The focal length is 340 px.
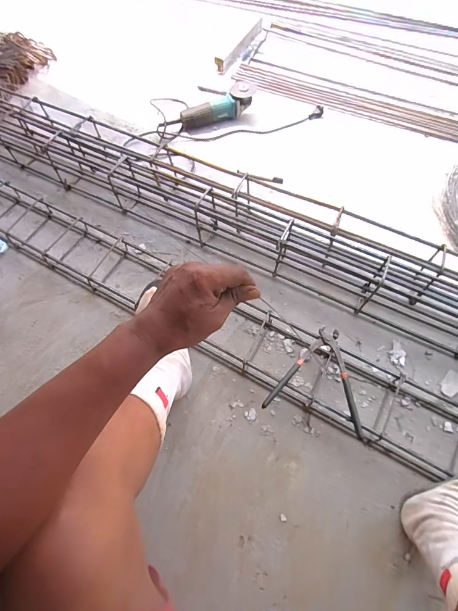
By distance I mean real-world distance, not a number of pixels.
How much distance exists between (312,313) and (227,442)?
383mm

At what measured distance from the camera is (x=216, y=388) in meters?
0.780

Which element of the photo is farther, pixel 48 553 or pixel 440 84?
pixel 440 84

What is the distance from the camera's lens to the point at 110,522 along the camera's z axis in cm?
32.2

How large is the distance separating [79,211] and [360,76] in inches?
51.41

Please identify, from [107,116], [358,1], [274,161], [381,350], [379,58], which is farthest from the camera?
[358,1]

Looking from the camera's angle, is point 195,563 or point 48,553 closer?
point 48,553

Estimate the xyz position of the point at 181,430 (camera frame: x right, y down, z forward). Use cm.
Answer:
(-10.3, 26.9, 73.9)

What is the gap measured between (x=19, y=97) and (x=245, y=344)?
1.388 m

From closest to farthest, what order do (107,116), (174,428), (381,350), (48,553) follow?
1. (48,553)
2. (174,428)
3. (381,350)
4. (107,116)

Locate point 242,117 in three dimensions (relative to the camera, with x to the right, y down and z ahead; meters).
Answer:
(0.050, -0.682, 1.246)

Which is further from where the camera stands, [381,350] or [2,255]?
[2,255]

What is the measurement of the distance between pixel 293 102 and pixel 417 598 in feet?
4.622

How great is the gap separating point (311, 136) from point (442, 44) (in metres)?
0.881

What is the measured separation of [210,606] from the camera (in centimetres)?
58.8

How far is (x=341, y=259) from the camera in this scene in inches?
34.17

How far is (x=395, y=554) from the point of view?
63.4 centimetres

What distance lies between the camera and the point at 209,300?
31.7cm

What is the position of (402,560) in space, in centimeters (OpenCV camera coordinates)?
(31.8, 46.6, 62.9)

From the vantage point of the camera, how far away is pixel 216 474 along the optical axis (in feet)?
2.296

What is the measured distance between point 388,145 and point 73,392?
4.322 ft

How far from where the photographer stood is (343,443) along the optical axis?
0.720 meters

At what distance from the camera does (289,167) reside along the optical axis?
1.205 m
